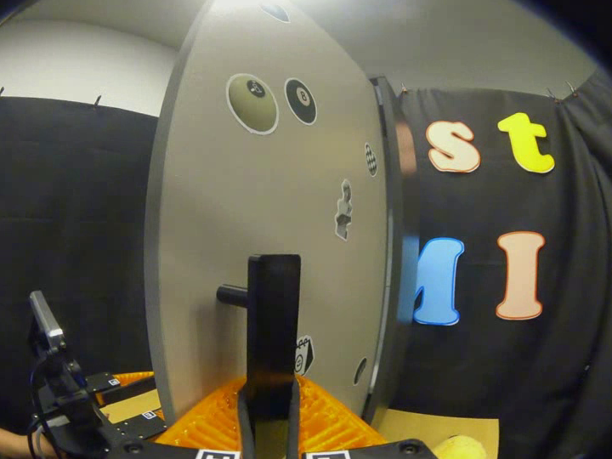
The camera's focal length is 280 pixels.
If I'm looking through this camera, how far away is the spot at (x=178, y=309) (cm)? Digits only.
9.7
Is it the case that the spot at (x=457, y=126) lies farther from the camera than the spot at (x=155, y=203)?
Yep.
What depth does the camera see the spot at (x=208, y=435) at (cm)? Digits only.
6.7
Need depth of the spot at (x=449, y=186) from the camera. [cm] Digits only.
78.5
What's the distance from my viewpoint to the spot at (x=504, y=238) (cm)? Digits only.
67.6
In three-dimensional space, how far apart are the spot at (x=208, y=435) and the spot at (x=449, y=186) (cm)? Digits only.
91.0
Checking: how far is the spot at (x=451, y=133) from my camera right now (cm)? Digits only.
82.4
